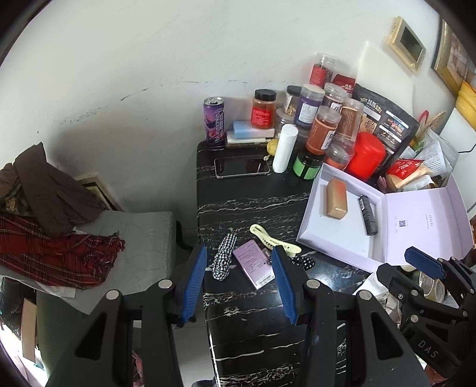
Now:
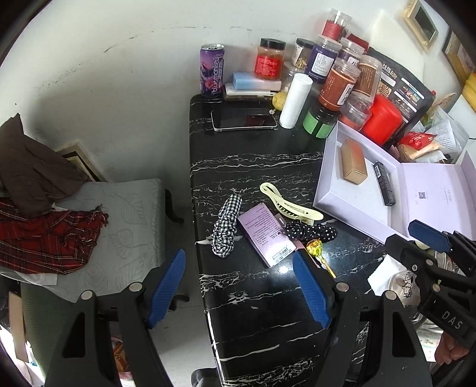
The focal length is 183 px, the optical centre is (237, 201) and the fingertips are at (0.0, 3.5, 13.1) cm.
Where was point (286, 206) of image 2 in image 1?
[271, 242]
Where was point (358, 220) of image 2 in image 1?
[337, 251]
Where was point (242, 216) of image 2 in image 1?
[236, 250]
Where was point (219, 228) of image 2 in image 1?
[218, 259]
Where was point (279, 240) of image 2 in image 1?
[264, 269]
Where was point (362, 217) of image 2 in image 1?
[340, 248]
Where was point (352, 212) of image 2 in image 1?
[330, 244]
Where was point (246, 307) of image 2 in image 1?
[237, 319]
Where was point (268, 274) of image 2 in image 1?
[255, 294]
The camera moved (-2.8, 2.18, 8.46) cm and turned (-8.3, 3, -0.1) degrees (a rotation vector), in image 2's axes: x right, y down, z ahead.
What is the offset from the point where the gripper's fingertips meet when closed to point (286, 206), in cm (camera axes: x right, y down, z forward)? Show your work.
Same point in image 1: (271, 242)
Lens distortion: small
With the camera's turn undone = (271, 242) rotated by (8.3, -3, 0.1) degrees = (260, 215)
Disparity in x = 260 - 286 = -26 px
Pixels from centre = 260 - 237 = 23 px
Depth = (focal length * move right - pixels from centre * move ahead) / disparity = (183 * (-2.8) - 23 * 8.46) / (-26) = (-512.4 - 194.58) / (-26) = -706.98 / (-26) = 27.2 cm
Right of the camera: about 7.5 cm
Down from the camera: about 0.8 cm
Offset = (right, down, depth) - fingertips = (7.5, 0.8, 27.2) - (0.0, 3.5, 13.1) = (7.5, -2.7, 14.1) cm
Between the fingers? no
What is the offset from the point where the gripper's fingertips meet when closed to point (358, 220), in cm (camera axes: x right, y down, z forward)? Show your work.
Same point in image 1: (337, 251)
Lens distortion: too large to triangulate
Depth: about 27.5 cm
Right of the camera: about 21.8 cm
Down from the camera: about 3.4 cm
Offset = (right, down, depth) - fingertips = (21.8, 3.4, 27.5) - (0.0, 3.5, 13.1) = (21.8, -0.1, 14.4) cm
Between the fingers? no
